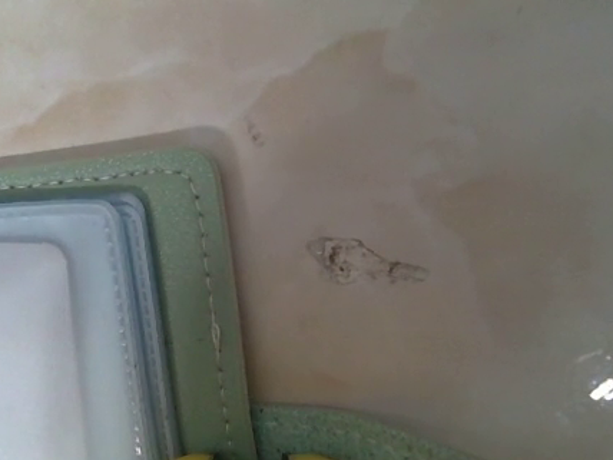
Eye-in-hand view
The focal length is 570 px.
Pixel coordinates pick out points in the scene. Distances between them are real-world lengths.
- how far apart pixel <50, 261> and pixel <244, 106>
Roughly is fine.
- 40 mm.
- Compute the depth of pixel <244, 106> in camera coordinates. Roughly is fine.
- 80 mm.
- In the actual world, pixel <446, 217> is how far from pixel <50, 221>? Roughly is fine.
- 59 mm.
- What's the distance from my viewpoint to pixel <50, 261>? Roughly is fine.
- 86 mm.
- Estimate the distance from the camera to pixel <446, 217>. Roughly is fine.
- 79 mm.
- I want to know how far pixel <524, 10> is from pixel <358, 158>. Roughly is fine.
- 26 mm.
